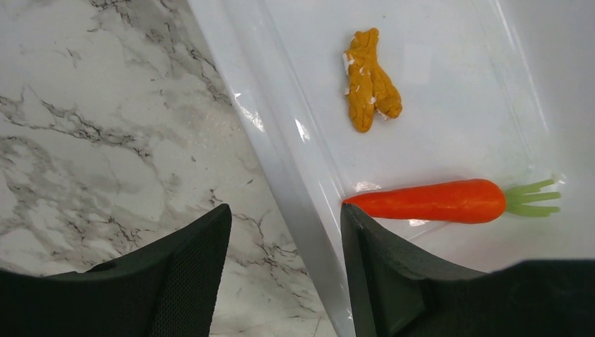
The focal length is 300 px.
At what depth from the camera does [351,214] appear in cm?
12.6

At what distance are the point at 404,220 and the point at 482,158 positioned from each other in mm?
103

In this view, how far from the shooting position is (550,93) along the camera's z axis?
0.993 feet

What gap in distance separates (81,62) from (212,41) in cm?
20.3

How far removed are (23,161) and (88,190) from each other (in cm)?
5.9

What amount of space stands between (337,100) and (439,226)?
15.8 cm

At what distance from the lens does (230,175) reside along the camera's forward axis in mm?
278

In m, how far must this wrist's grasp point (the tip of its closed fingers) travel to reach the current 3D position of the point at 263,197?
0.14

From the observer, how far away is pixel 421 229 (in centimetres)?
29.5

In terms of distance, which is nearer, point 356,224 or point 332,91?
point 356,224

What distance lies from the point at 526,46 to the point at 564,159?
0.12 m

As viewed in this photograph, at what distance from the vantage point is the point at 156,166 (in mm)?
270

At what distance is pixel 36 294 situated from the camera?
0.04m

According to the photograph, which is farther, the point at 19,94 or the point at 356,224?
the point at 19,94

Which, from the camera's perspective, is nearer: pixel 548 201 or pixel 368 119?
pixel 368 119

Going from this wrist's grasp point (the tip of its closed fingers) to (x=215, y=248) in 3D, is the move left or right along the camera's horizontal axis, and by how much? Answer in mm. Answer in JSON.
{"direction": "left", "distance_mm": 26}

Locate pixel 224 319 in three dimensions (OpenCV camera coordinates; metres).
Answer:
(-0.070, 0.135, 0.278)

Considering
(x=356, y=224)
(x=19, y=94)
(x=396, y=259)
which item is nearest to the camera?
(x=396, y=259)

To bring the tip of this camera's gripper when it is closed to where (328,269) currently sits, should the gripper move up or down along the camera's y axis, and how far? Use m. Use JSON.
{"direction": "down", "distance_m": 0.027}

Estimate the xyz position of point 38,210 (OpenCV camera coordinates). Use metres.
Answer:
(-0.227, 0.033, 0.260)

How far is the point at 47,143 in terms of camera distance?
0.855 ft

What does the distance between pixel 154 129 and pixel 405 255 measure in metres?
0.25

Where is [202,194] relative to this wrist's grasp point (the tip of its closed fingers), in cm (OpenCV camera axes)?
(-8.1, 0.2, 12.6)

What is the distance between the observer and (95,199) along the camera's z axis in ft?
0.87

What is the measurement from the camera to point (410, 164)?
11.59 inches

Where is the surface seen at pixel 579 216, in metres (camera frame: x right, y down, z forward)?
(0.258, 0.041, 0.278)

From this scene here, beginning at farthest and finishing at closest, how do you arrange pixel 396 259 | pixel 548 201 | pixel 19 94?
1. pixel 548 201
2. pixel 19 94
3. pixel 396 259
